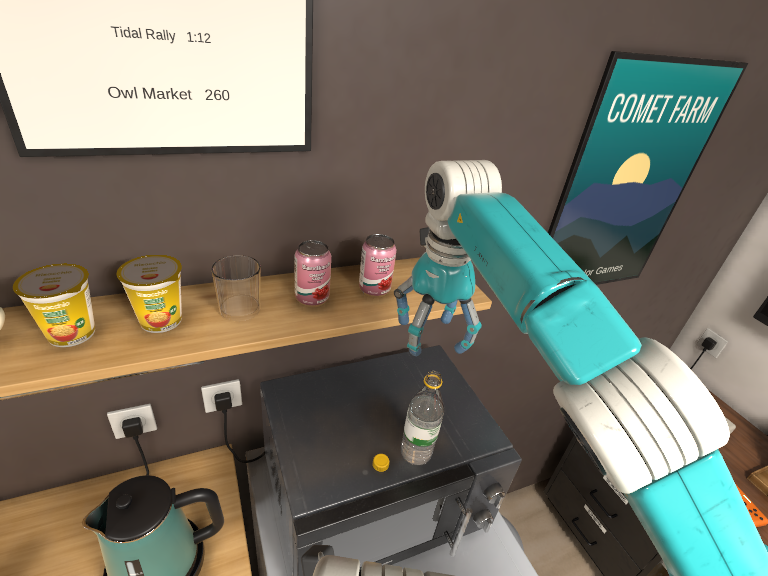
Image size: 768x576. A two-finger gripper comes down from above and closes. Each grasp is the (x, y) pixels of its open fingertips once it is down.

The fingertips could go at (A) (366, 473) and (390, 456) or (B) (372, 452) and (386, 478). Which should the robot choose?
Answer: B

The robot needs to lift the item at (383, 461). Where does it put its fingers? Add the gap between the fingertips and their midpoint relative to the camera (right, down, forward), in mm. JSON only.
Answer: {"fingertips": [[377, 452], [384, 476]], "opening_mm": 51, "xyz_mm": [-6, 335, 848]}

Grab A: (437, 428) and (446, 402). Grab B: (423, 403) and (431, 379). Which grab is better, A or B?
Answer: B

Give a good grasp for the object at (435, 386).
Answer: [[410, 382], [450, 400]]

